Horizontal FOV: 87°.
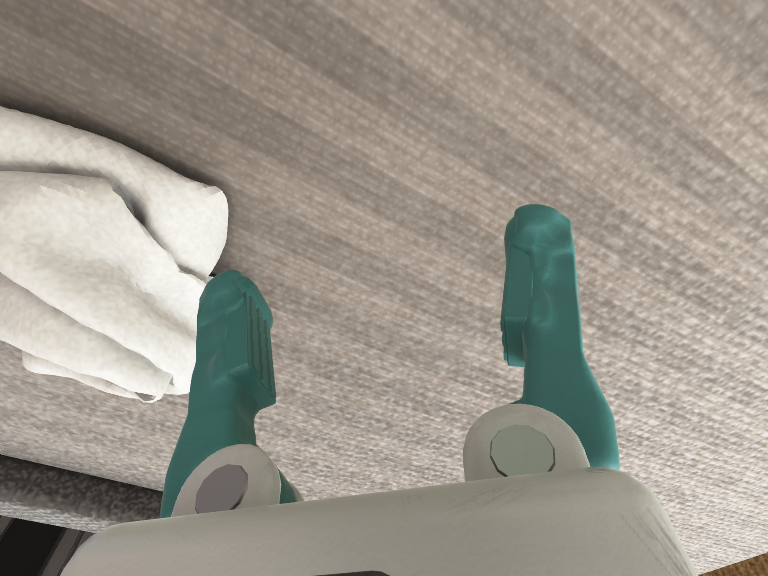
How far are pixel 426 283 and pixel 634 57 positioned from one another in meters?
0.149

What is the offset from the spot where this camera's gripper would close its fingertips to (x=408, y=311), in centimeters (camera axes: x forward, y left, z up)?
(14.6, -1.8, -2.2)

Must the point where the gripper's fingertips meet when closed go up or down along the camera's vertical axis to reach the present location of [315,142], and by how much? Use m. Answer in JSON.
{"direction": "up", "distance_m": 0.065}

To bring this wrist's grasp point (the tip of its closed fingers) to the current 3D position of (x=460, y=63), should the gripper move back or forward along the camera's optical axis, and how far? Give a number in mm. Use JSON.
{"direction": "forward", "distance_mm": 56}

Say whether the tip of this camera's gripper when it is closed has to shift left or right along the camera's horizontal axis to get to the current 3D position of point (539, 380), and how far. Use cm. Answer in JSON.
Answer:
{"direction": "right", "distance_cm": 2.9}

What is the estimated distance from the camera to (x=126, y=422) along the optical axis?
1.132 ft

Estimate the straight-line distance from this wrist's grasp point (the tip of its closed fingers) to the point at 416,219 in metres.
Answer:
0.110

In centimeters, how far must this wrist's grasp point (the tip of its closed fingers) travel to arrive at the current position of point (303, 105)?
10.9

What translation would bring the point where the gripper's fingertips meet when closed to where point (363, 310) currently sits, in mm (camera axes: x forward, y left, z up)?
(145, 12, -21)

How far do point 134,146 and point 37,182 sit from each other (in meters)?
0.044

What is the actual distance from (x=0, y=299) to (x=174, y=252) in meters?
0.074

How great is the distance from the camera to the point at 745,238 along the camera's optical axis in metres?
0.235

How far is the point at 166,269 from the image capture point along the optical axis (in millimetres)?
196

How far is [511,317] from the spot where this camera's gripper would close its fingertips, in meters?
0.049

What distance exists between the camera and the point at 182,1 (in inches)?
6.48

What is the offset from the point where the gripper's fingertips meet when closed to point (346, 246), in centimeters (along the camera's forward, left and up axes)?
(11.4, 2.0, 1.8)

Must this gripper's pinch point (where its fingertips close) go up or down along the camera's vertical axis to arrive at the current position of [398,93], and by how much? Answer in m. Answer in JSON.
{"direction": "up", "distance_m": 0.083}

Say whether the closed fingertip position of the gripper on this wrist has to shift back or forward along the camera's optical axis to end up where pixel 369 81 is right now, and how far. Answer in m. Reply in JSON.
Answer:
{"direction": "forward", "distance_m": 0.060}

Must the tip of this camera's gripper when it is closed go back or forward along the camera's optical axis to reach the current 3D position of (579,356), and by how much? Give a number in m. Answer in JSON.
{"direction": "back", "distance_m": 0.049}

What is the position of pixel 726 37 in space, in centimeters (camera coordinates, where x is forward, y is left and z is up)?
(17.3, -14.5, 10.6)
